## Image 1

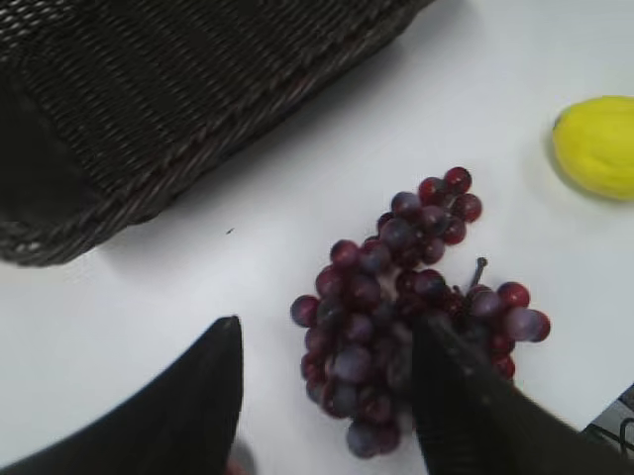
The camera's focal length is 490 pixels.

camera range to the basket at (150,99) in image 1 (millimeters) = 334
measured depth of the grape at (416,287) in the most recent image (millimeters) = 283
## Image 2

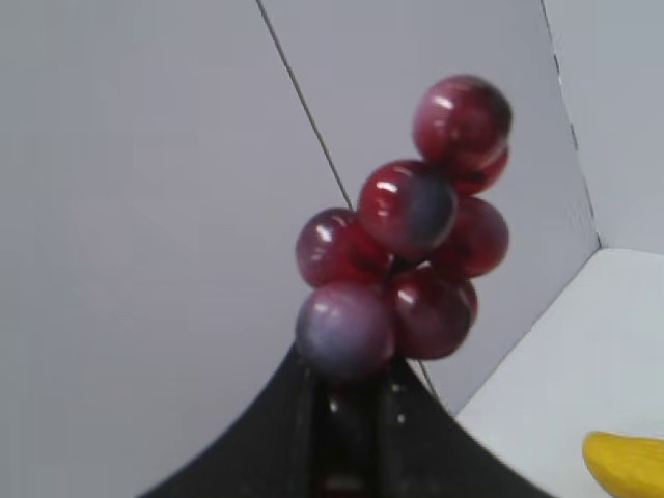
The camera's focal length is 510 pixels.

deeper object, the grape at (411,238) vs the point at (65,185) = point at (65,185)
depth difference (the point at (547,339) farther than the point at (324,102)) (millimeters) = 220
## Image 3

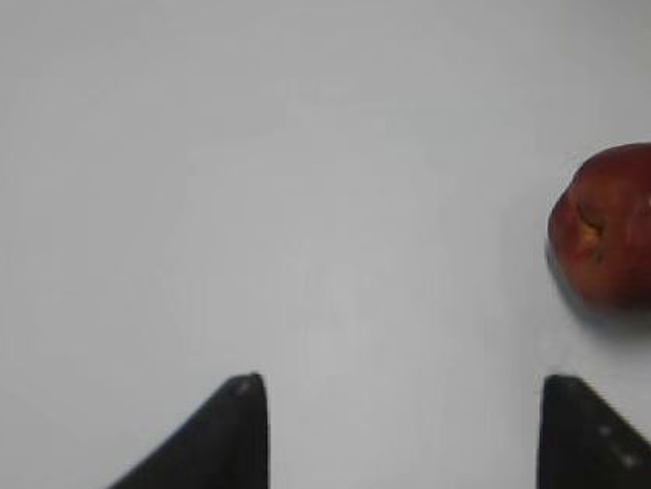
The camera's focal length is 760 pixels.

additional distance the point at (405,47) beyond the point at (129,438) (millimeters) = 64
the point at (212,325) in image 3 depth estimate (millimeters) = 353
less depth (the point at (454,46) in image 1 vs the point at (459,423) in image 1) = point at (459,423) in image 1
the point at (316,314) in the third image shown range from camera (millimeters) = 351
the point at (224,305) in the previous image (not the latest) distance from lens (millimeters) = 444
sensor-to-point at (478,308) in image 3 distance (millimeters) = 346
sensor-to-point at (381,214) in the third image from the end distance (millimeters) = 335
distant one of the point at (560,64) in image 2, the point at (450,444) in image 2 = point at (560,64) in image 2
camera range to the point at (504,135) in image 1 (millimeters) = 350
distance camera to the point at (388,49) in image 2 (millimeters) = 503
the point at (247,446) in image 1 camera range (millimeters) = 306
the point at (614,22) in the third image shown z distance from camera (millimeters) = 399
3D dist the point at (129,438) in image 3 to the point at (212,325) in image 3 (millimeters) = 58
